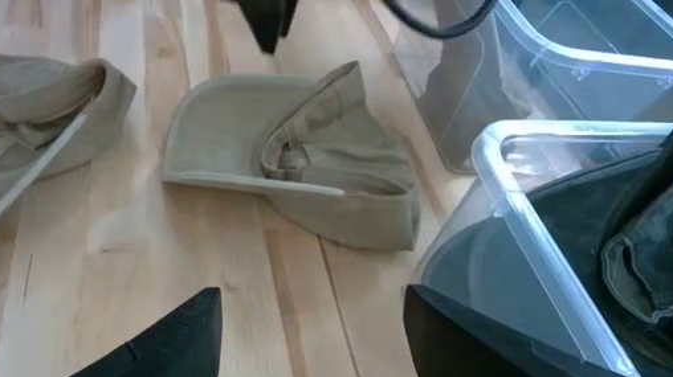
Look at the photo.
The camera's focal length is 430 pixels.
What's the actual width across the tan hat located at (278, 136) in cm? 21.7
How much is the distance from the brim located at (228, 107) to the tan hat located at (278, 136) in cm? 5.3
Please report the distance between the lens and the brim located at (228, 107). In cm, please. 38.7
